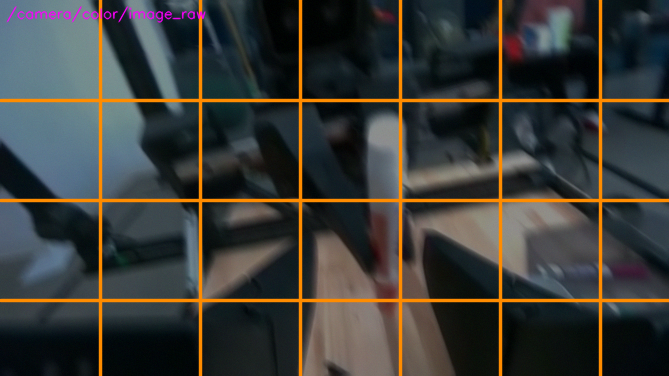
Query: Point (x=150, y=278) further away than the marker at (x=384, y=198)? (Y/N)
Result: Y
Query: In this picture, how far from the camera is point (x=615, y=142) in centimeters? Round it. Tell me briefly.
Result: 255 centimetres.
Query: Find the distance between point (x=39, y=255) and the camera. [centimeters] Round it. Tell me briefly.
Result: Estimated at 266 centimetres.
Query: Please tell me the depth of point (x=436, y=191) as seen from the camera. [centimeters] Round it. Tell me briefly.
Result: It's 75 centimetres away.
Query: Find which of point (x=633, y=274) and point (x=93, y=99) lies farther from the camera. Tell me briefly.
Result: Looks like point (x=93, y=99).
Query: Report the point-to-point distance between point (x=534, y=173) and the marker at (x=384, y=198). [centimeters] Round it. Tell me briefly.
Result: Close to 76 centimetres.
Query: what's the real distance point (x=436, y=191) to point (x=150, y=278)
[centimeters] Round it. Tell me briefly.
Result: 63 centimetres
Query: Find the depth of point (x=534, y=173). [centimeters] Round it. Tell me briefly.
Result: Maybe 73 centimetres.
